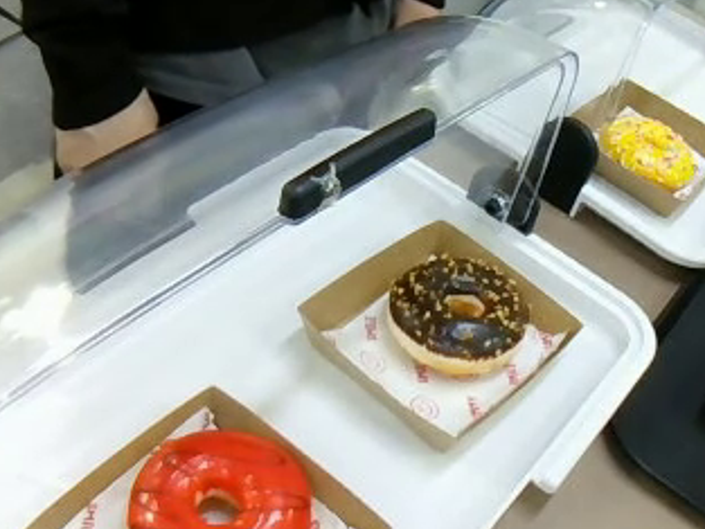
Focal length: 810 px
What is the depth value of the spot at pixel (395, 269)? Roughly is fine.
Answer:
55 cm
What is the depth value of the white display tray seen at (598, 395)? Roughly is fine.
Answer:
50 cm
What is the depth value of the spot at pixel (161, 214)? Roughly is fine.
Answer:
37 cm
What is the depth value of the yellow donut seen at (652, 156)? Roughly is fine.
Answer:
67 cm
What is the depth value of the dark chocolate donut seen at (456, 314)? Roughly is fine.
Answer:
52 cm
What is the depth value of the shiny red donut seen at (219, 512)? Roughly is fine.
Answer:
40 cm
